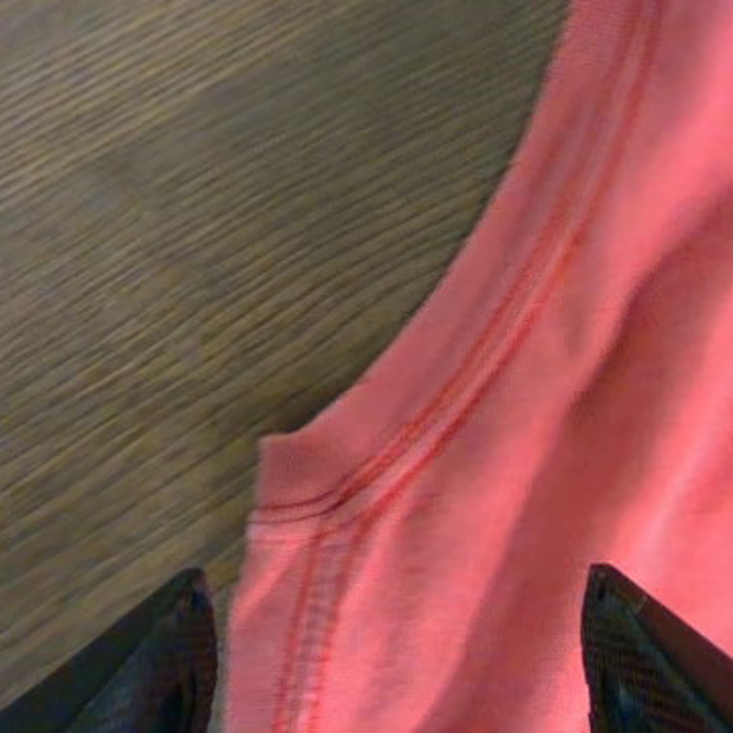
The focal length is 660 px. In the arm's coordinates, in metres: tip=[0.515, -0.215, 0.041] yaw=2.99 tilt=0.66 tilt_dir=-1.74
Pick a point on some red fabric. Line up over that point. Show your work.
Red fabric: pixel (707, 389)
Spot straight below the gripper: (393, 571)
Offset right in the picture ≈ 0.070 m
Offset up in the picture ≈ 0.040 m
Picture right, in the arm's axes = (cos(yaw), sin(yaw)) = (cos(2.99), sin(2.99)) = (-0.989, 0.151)
Picture up, in the arm's axes = (-sin(yaw), cos(yaw)) = (-0.151, -0.989)
Move = offset right × picture right + offset up × picture up = 0.070 × (-0.989, 0.151) + 0.040 × (-0.151, -0.989) = (-0.075, -0.029) m
New position = tip + move = (0.515, -0.215) + (-0.075, -0.029) = (0.440, -0.244) m
Distance to move = √((-0.075)² + (-0.029)²) = 0.080 m
Lined up already (within 0.02 m)? 0.080 ≥ 0.02, so no
